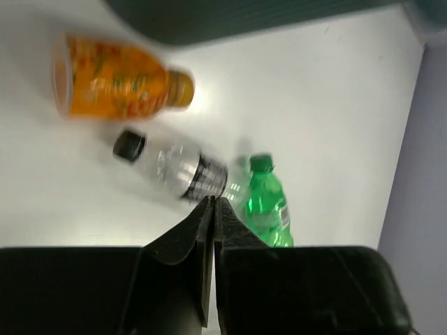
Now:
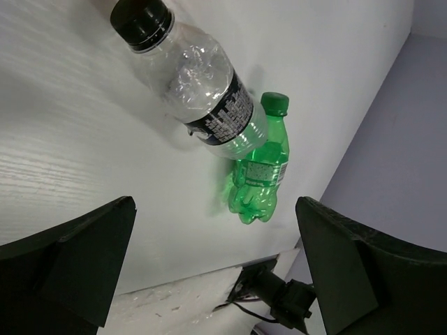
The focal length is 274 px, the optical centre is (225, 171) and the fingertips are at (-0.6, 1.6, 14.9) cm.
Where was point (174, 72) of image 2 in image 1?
[155, 170]
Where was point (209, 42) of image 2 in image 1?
[174, 145]
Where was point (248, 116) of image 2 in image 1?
[224, 181]
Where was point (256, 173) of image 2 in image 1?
[261, 222]
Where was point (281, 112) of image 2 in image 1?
[268, 168]
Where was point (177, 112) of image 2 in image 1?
[172, 192]
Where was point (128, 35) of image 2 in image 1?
[123, 156]
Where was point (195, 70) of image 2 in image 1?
[168, 164]
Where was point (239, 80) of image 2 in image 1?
[207, 159]
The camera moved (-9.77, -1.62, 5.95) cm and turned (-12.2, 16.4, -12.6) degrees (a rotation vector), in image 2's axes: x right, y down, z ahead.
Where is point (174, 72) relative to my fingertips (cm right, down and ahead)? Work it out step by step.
Same point in image 1: (155, 170)
Lens distortion: small
With the camera's turn undone = (155, 170) rotated by (12.2, -16.4, 12.6) degrees = (68, 79)
Shift in x = 68 - 174 = -106 px
Pixels from centre = 68 - 225 = -157 px
Depth = (focal length * move right - pixels from centre * move ahead) / shift = (274 * (-9.77) - (-157) * 5.95) / (-106) = (-2676.98 - (-934.15)) / (-106) = -1742.83 / (-106) = 16.4 cm
Right of the camera = (x - centre x) * depth / focal length = (174 - 225) * 16.4 / 274 = -3.1 cm
Down from the camera = (y - centre y) * depth / focal length = (72 - 171) * 16.4 / 274 = -5.9 cm
Offset = (right, down, depth) - fingertips = (-3.1, -5.9, 16.4) - (-0.6, 1.6, 14.9) = (-2.5, -7.5, 1.5) cm
Between the fingers? no
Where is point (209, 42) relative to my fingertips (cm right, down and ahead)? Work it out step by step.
Same point in image 1: (174, 145)
Lens distortion: small
With the camera's turn undone = (174, 145) rotated by (12.2, -16.4, 12.6) degrees = (96, 56)
Shift in x = 96 - 209 = -113 px
Pixels from centre = 96 - 225 = -129 px
Depth = (focal length * move right - pixels from centre * move ahead) / shift = (274 * (-9.77) - (-129) * 5.95) / (-113) = (-2676.98 - (-767.55)) / (-113) = -1909.43 / (-113) = 16.9 cm
Right of the camera = (x - centre x) * depth / focal length = (209 - 225) * 16.9 / 274 = -1.0 cm
Down from the camera = (y - centre y) * depth / focal length = (42 - 171) * 16.9 / 274 = -8.0 cm
Offset = (right, down, depth) - fingertips = (-1.0, -8.0, 16.9) - (-0.6, 1.6, 14.9) = (-0.4, -9.6, 2.0) cm
Between the fingers? no
